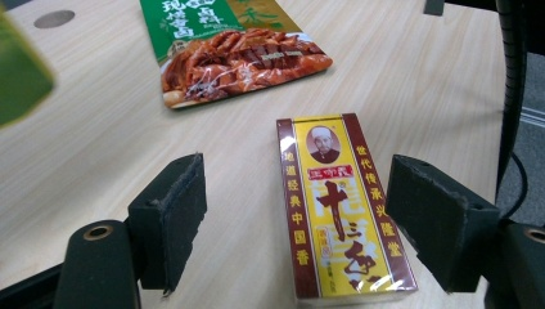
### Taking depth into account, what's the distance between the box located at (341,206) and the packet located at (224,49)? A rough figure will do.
0.20 m.

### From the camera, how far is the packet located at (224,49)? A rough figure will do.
0.28 m.

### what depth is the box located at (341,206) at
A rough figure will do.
0.16 m.

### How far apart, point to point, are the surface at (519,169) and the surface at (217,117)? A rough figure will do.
1.10 m.

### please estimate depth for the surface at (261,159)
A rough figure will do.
0.21 m.

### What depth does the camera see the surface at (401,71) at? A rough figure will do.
0.27 m.

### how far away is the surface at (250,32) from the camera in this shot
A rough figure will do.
0.30 m.

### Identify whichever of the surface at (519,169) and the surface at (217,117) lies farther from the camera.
The surface at (519,169).

